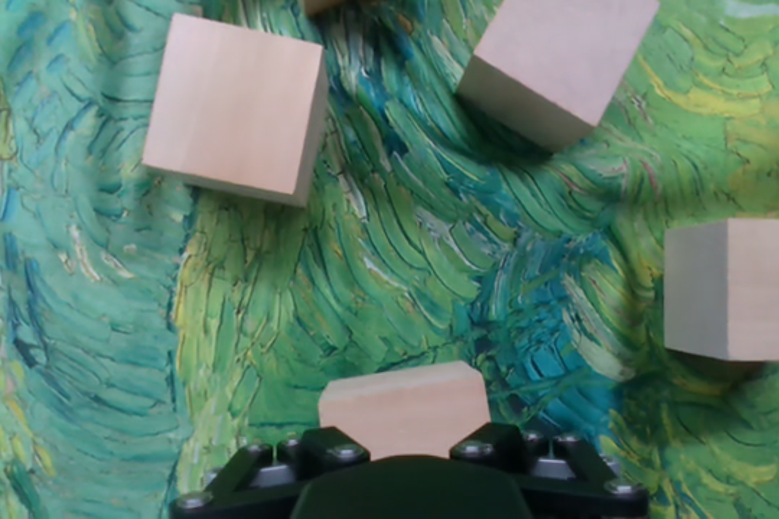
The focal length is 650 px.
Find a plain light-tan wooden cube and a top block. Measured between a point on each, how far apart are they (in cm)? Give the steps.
Plain light-tan wooden cube: pixel (760, 274), depth: about 26.9 cm
Top block: pixel (235, 130), depth: about 25.0 cm
Gap in the image plane: about 21.8 cm
Depth gap = 26.9 - 25.0 = 1.9 cm
Distance = sqrt(gap in the image plane^2 + depth gap^2) = sqrt(21.8^2 + 1.9^2) = 21.9 cm
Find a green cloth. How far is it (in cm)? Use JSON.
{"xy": [172, 304], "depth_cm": 30.1}
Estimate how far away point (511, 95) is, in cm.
27.6
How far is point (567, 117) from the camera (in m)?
0.265
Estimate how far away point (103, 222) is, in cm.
29.8
